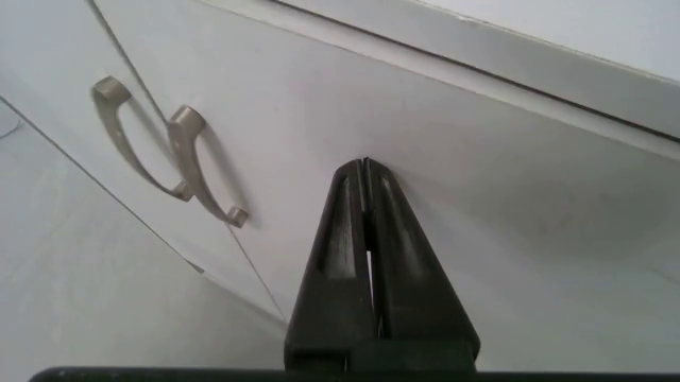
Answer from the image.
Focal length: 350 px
Which lies at the greater depth: the point at (358, 171) or the point at (66, 359)? Answer in a sentence.
=> Ranking the point at (358, 171) and the point at (66, 359) by depth, the farther comes out as the point at (66, 359).
Find the depth of the point at (154, 360). Answer in a sentence.
=> The camera is separated from the point at (154, 360) by 70.0 centimetres.
Along the viewing direction, how far away is the point at (176, 358)? Answer in a sentence.
=> The point at (176, 358) lies at roughly 70.5 centimetres from the camera.
